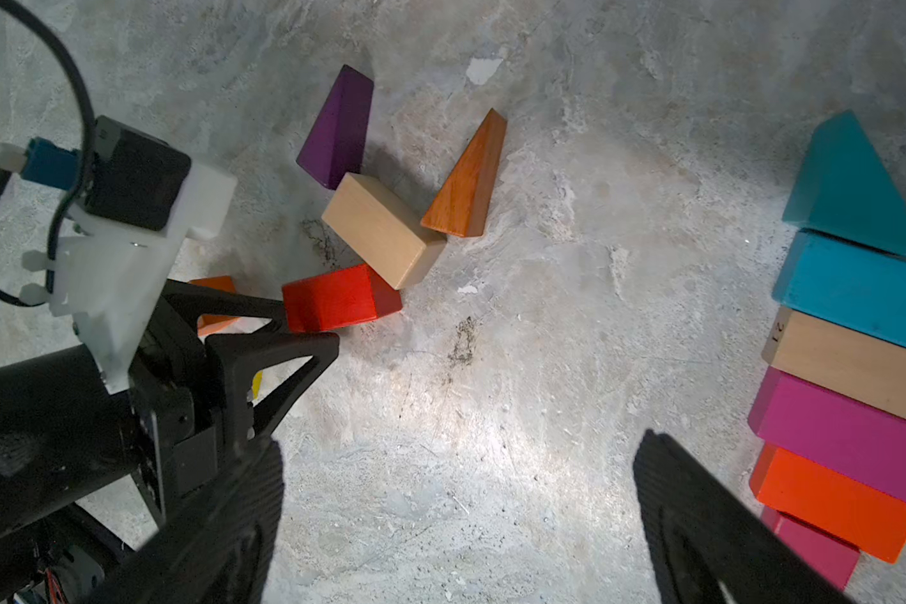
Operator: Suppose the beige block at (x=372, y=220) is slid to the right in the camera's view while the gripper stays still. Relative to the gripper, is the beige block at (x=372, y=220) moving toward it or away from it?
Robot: toward it
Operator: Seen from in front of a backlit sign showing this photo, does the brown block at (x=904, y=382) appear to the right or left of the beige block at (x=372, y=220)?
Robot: right
